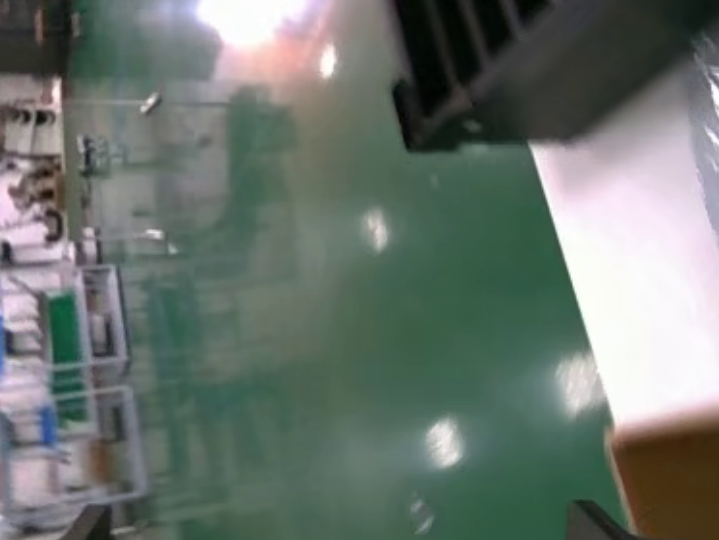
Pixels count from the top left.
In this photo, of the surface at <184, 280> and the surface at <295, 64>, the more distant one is the surface at <184, 280>.
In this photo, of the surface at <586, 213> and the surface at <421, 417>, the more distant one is the surface at <421, 417>.
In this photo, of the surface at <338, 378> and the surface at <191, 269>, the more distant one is the surface at <191, 269>.
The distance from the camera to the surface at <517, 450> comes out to 1.97 m.
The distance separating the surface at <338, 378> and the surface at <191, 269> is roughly 1.96 m.
